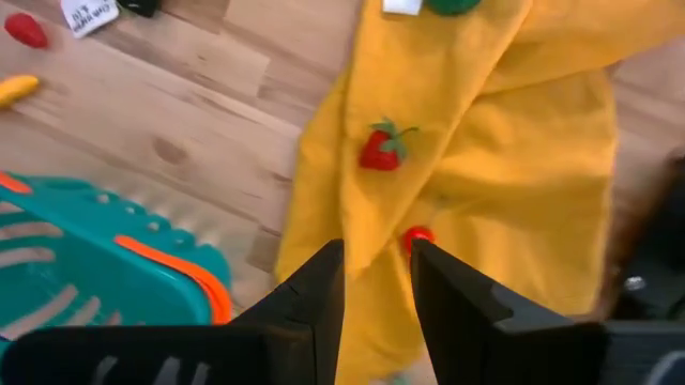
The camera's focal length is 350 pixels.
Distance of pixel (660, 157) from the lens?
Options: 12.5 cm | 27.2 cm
27.2 cm
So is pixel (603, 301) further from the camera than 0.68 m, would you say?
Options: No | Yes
No
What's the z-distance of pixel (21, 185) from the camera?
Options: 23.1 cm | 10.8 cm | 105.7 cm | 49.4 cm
23.1 cm
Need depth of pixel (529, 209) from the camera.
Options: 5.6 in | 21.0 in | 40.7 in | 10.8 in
10.8 in
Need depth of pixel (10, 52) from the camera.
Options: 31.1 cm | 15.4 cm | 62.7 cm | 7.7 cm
31.1 cm
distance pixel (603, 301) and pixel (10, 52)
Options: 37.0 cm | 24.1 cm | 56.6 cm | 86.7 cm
56.6 cm
